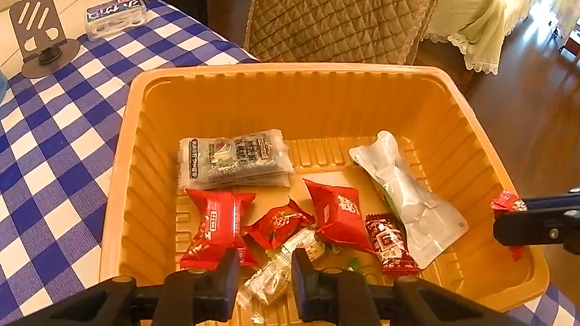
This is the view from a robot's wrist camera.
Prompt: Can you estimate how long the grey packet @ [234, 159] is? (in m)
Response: 0.083 m

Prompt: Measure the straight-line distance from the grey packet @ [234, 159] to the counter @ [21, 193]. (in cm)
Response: 19.9 cm

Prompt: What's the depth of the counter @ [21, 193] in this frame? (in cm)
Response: 25.5 cm

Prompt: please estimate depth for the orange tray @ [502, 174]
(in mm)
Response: 216 mm

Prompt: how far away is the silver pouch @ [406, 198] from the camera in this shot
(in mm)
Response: 251 mm

